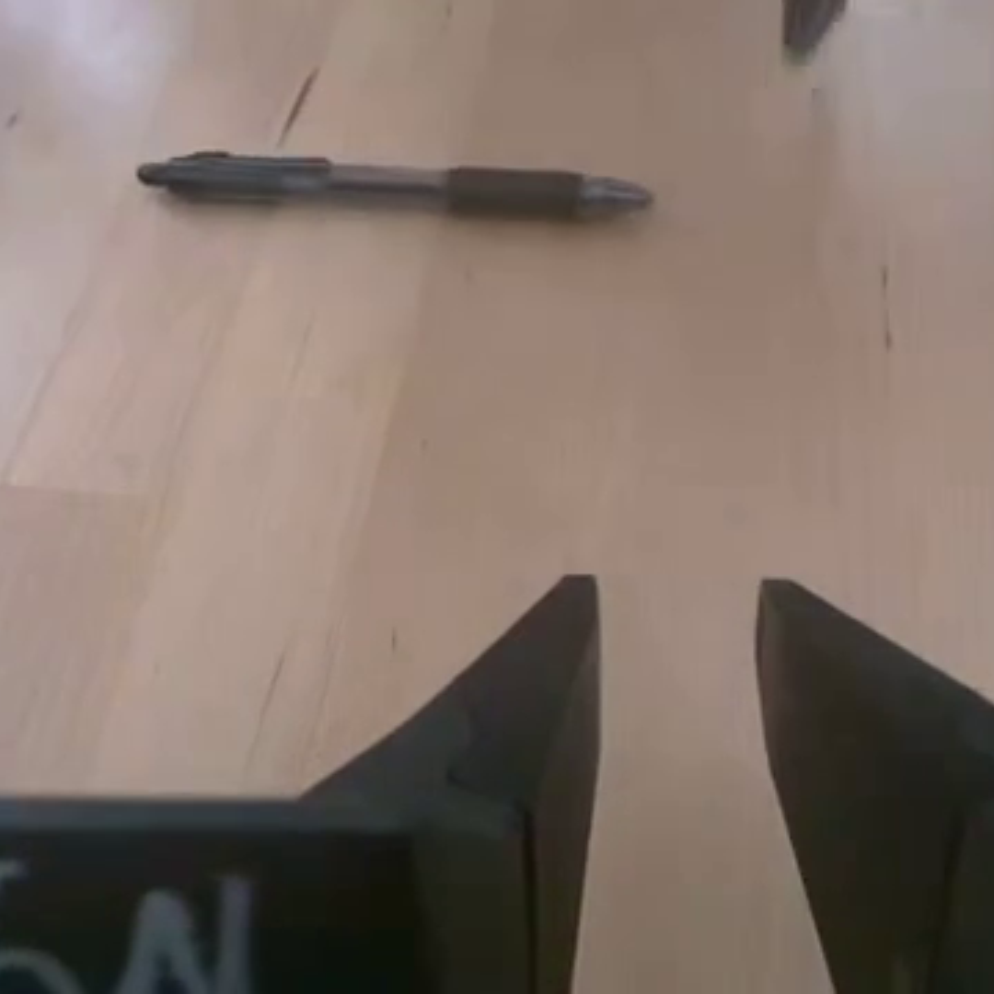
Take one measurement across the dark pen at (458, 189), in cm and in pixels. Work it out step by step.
True size ≈ 14.0 cm
Edge pixels: (139, 171), (649, 200)
Size in the image = √((649 − 139)² + (200 − 171)²) = 511 px
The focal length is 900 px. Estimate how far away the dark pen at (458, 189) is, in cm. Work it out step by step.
Distance = focal length × true size / size in the image = 900 × 14.0 / 511 = 24.7 cm
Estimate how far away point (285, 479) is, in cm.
20.9
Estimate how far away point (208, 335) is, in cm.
22.7
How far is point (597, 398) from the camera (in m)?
0.210
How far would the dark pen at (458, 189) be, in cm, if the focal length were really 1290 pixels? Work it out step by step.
Distance = focal length × true size / size in the image = 1290 × 14.0 / 511 = 35.3 cm
